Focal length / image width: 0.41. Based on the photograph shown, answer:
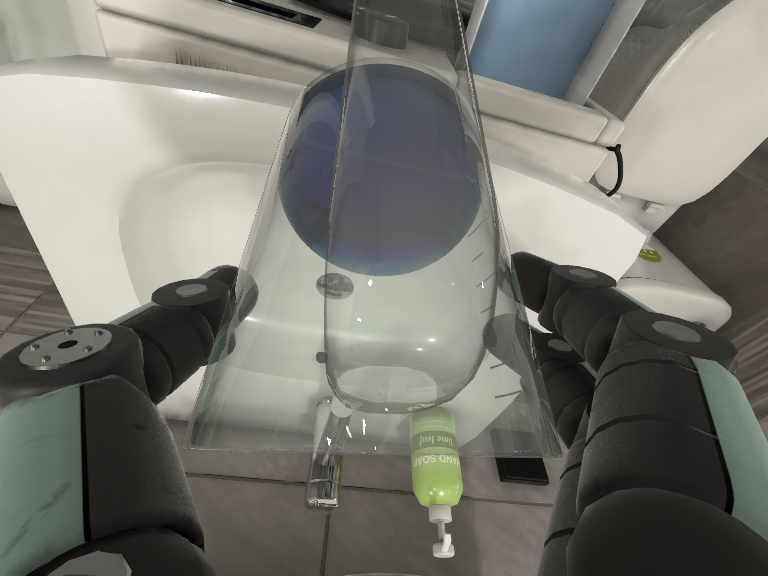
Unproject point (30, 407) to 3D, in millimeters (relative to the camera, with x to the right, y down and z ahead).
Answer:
(-68, 23, 66)

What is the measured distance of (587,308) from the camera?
10.4cm

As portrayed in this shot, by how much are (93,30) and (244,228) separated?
499mm

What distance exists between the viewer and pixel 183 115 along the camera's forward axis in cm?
25.5

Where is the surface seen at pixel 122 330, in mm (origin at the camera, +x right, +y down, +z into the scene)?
(-69, 11, 90)

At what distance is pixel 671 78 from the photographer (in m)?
0.744

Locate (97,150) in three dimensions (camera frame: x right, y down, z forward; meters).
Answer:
(-0.228, -0.109, 0.271)

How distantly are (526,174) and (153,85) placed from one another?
0.291m

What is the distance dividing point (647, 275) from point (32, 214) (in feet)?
3.469

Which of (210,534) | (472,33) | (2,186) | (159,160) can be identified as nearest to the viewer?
(159,160)

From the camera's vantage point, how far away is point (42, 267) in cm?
70.6

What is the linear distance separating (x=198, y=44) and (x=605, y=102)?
3.407ft

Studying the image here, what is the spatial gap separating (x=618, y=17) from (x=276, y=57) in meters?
0.404

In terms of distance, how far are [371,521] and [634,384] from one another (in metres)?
0.581

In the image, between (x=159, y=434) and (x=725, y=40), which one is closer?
(x=159, y=434)

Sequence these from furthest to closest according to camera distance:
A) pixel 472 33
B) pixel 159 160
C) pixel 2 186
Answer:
pixel 2 186, pixel 472 33, pixel 159 160

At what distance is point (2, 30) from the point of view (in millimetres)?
835

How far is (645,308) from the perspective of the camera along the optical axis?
0.320ft

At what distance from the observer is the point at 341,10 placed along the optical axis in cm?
45.0

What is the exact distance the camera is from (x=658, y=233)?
1138mm

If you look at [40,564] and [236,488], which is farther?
[236,488]

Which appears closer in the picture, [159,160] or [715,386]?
[715,386]

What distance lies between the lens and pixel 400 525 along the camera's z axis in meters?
0.535
